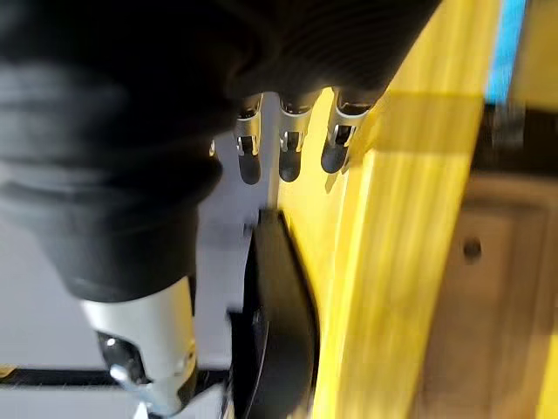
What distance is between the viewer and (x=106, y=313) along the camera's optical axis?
7.6 centimetres

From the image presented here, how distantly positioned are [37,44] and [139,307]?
64 millimetres

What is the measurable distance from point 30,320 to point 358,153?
99.0 centimetres

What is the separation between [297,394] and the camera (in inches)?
7.82

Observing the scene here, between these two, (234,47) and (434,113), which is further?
(434,113)

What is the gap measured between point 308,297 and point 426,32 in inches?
7.07

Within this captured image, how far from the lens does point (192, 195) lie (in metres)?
0.068

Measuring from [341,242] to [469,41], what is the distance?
104mm

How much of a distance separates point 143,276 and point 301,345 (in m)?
0.154

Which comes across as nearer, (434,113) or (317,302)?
(434,113)

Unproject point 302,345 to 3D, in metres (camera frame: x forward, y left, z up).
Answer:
(0.192, -0.023, -0.091)

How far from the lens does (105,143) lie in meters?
0.050

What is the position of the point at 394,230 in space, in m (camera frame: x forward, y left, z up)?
(0.125, -0.058, -0.005)

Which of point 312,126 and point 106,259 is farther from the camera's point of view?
point 312,126

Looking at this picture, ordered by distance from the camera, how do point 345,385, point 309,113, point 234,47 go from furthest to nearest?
1. point 345,385
2. point 309,113
3. point 234,47

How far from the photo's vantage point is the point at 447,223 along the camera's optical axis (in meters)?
0.123

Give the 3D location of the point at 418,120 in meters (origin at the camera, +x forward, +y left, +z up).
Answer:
(0.114, -0.064, 0.043)

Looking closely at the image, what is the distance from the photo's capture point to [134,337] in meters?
0.081

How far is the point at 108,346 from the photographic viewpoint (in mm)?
84

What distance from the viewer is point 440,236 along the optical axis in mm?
123

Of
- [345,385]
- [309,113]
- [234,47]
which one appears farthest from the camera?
[345,385]

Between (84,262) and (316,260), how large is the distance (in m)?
0.156

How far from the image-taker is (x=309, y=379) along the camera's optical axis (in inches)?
7.64
